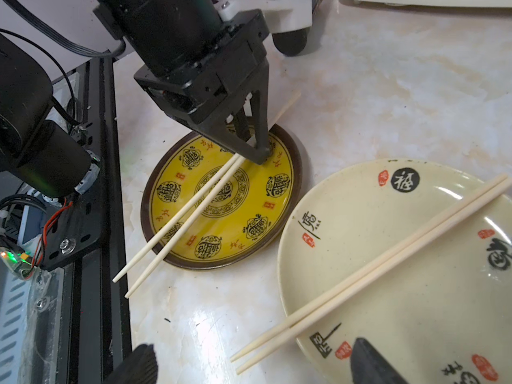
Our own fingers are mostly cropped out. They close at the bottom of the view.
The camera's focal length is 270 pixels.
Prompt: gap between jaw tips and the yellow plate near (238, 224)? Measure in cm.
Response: 14.0 cm

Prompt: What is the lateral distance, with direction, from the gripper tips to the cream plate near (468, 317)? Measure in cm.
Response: right: 12.2 cm

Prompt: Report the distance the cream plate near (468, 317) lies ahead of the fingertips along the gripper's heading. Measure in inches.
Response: 1.9 in

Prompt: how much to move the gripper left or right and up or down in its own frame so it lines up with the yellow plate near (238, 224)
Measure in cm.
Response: left: 1.3 cm and down: 3.0 cm

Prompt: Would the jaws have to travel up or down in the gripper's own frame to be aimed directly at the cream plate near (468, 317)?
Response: down

